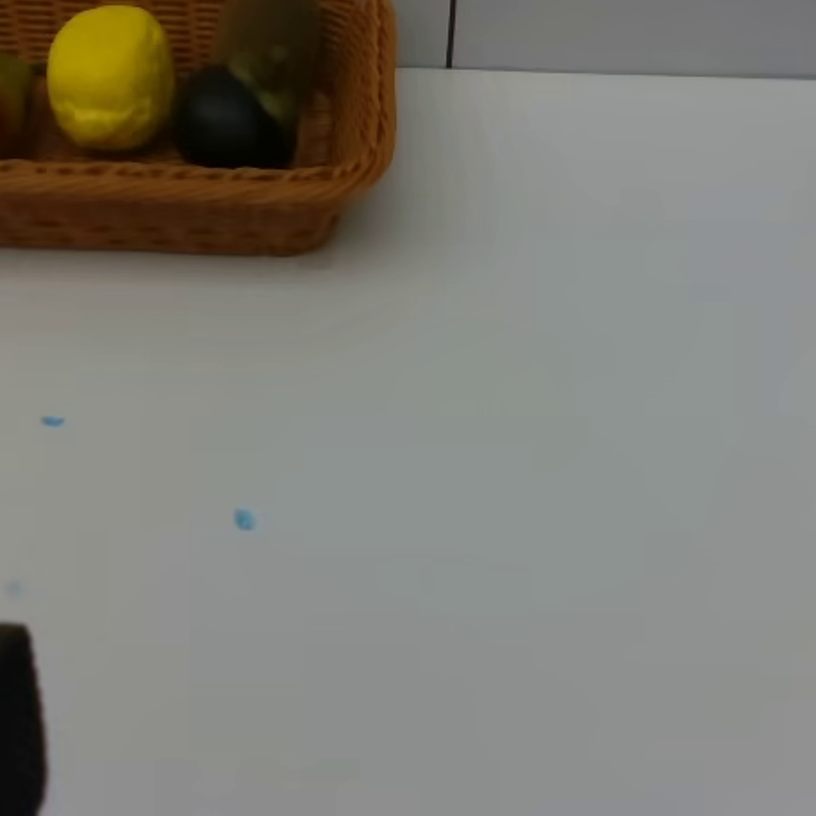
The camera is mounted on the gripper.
Question: How deep is the orange-tan basket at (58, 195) relative to the fingertips, in the gripper's pointing direction, in cm?
Answer: 38.4

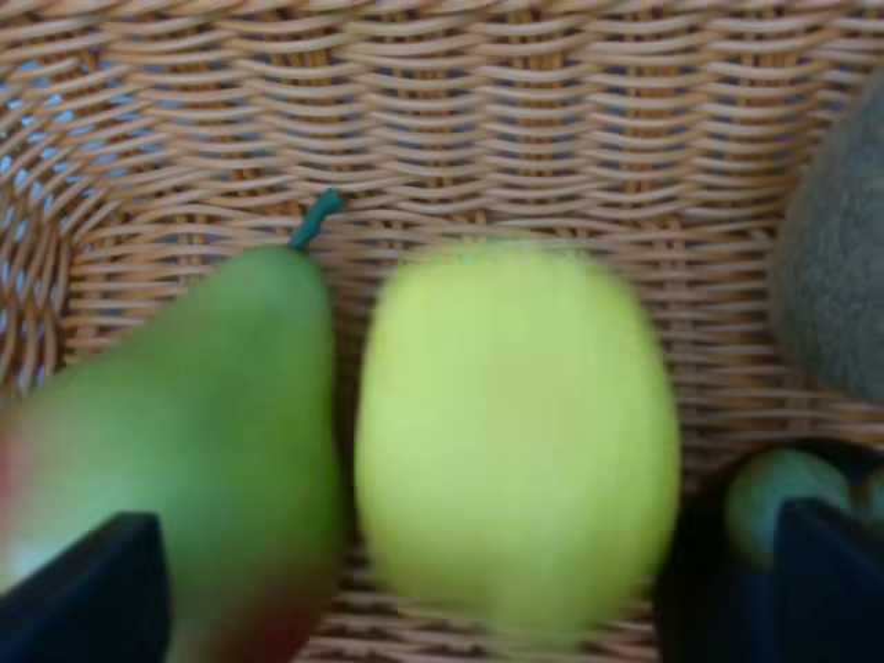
Question: How deep is the green stem relative to the fingertips, in the gripper's pointing direction, in cm?
Answer: 13.3

